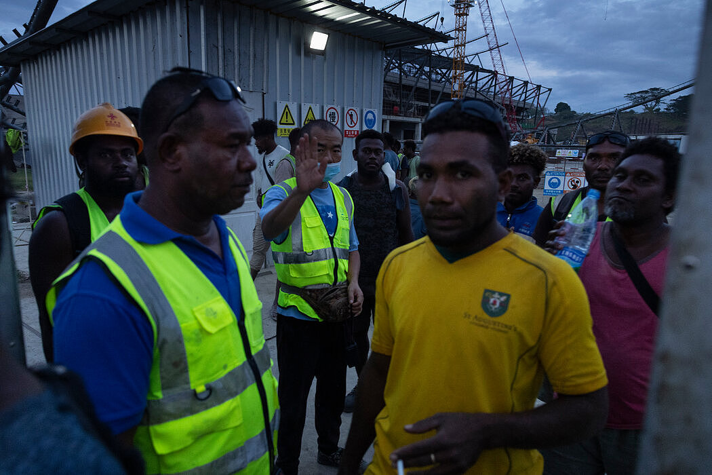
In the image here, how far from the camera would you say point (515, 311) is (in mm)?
1276

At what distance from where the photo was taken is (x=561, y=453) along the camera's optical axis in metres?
2.10

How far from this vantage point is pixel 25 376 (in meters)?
0.60

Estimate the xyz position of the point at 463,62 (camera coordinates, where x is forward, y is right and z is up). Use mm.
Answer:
(45031, 11543, 18753)

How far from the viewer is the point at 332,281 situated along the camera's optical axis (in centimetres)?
281

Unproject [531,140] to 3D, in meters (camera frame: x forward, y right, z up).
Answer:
(26.50, 11.12, 6.15)

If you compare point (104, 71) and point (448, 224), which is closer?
point (448, 224)

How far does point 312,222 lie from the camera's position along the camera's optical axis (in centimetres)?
280

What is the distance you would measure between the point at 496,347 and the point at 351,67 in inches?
294

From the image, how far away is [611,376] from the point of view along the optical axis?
1917mm

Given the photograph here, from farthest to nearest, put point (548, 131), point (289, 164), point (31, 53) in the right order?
1. point (548, 131)
2. point (31, 53)
3. point (289, 164)

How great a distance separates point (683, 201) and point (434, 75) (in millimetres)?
49026

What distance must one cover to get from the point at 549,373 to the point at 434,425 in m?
0.40

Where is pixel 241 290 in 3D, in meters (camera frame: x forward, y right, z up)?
(1.51, -0.41, -0.19)

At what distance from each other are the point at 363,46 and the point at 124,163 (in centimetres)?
647

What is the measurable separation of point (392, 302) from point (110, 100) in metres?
7.62

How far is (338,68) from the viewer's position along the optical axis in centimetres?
761

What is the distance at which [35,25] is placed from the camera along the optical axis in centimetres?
999

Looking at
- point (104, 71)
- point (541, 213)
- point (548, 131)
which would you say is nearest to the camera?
point (541, 213)

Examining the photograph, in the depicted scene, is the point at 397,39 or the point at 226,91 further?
the point at 397,39

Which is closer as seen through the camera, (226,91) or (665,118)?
(226,91)

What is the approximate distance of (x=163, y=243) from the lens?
1318mm

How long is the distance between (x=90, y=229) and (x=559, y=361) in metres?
2.24
